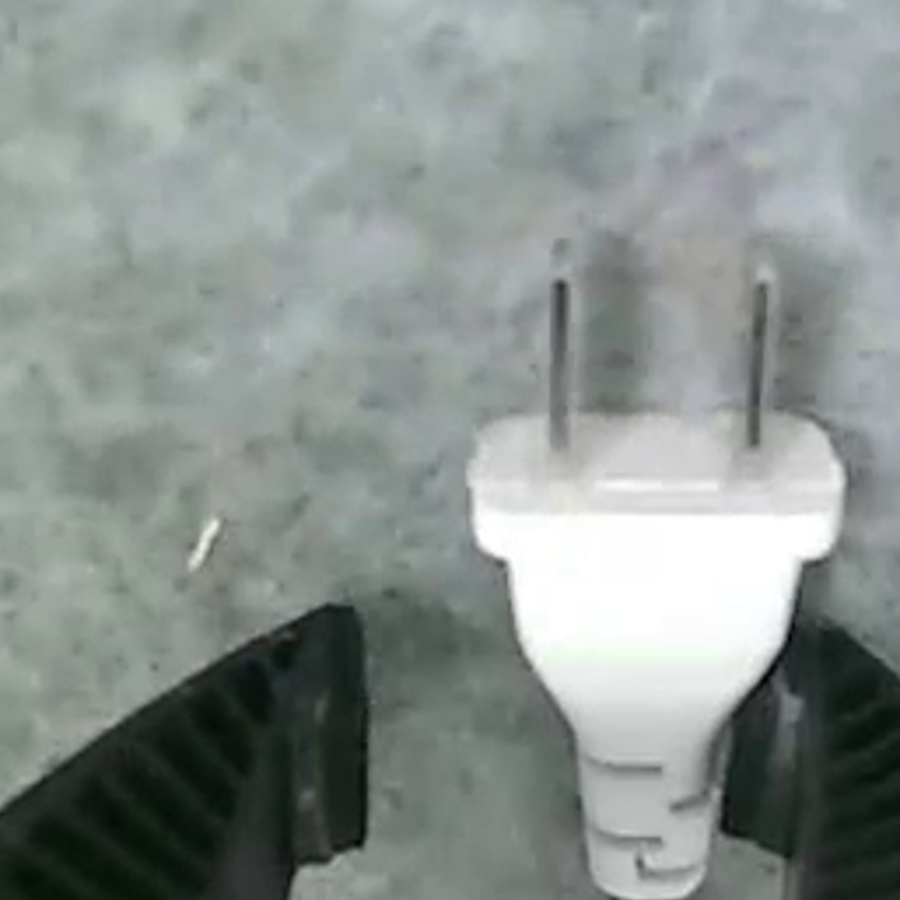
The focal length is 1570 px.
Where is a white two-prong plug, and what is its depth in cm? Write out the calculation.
Location: (653, 537)
Opposite edges: (516, 619), (843, 505)
Apparent span = √((843 - 516)² + (619 - 505)²) = 346 px
True span ≈ 2.3 cm
Distance = focal length · true span / apparent span = 1570 · 2.3 / 346 = 10.4 cm
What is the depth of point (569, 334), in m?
0.109
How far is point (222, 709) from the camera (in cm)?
11.1
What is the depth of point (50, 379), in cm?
11.4
